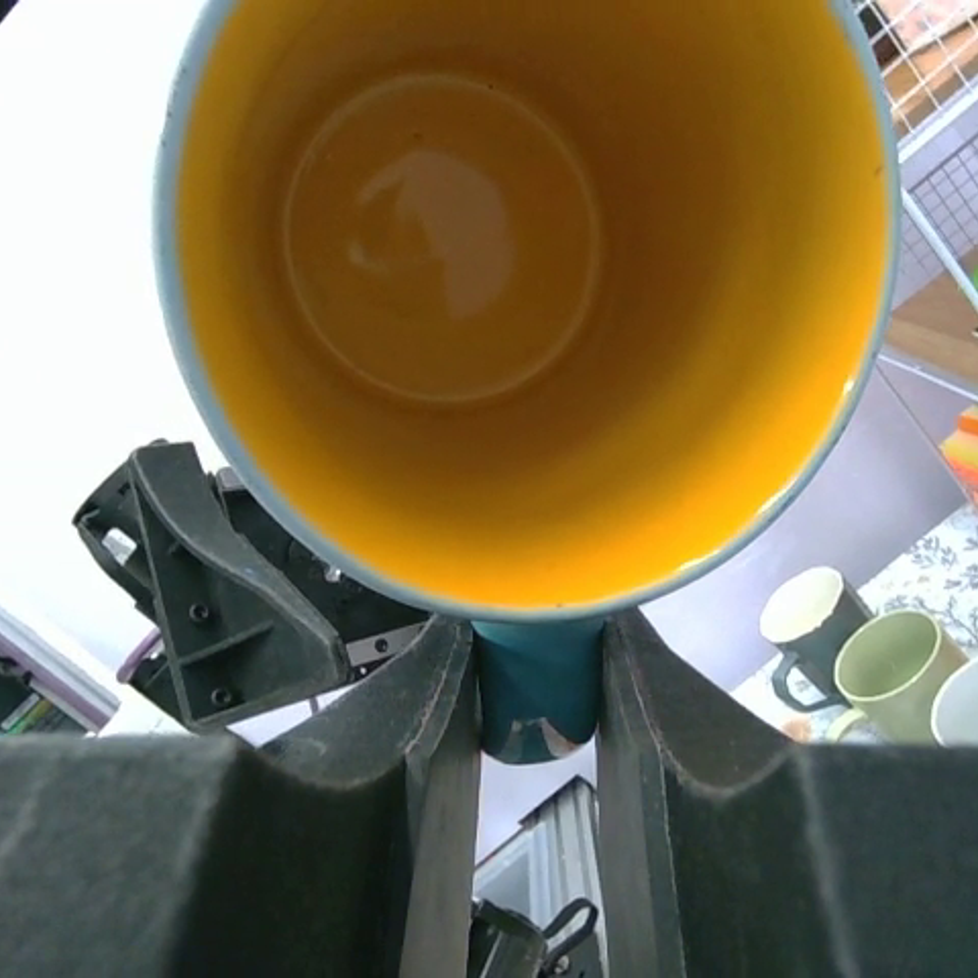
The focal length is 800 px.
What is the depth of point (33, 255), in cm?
74.4
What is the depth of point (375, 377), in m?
0.14
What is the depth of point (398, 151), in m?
0.13
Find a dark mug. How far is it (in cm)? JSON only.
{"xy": [816, 610], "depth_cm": 65.8}
